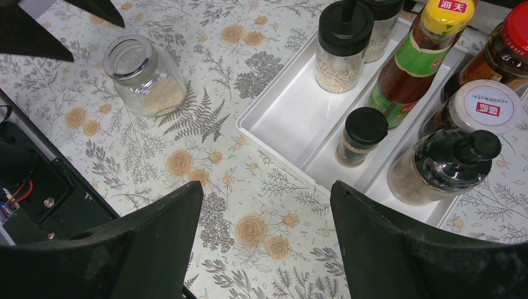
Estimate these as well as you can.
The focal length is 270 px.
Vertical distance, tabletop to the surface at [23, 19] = 7.1 inches
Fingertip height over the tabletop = 8.7 inches
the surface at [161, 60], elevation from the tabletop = 3.4 inches
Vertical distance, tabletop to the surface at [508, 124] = 3.9 inches
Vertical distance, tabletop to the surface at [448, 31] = 7.3 inches
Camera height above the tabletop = 14.4 inches
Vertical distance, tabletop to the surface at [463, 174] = 4.6 inches
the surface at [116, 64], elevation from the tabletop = 4.1 inches
